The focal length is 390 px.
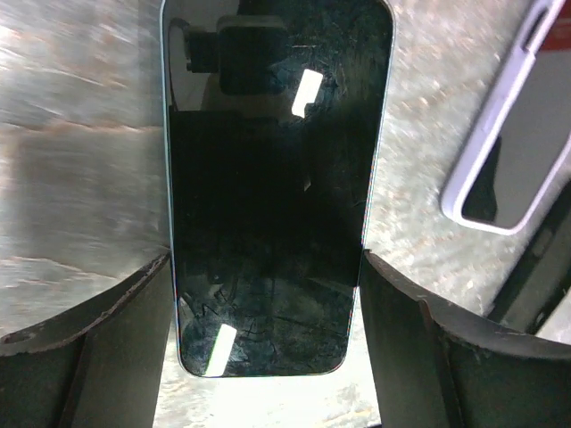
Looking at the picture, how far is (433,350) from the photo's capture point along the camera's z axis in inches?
3.22

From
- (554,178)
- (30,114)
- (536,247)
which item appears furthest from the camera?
(536,247)

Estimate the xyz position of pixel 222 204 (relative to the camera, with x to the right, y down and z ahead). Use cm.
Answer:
(-2.2, -0.3, 13.1)

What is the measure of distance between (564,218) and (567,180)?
29 millimetres

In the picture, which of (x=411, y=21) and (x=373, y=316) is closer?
(x=373, y=316)

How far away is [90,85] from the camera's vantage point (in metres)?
0.113

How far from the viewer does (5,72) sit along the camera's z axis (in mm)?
102

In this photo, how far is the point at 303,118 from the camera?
0.124m

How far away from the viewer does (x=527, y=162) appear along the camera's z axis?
21.8cm

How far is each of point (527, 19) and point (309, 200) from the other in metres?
0.151

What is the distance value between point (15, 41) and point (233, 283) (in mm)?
99

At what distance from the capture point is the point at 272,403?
0.220m

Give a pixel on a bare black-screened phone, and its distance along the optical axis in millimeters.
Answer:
[272,178], 130 millimeters

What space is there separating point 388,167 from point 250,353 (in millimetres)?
106

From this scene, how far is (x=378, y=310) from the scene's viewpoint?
121mm

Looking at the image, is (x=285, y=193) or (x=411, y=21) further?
(x=411, y=21)

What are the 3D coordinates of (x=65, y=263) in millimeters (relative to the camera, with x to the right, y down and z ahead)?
(-77, 17, 131)

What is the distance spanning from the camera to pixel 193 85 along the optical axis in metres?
0.117
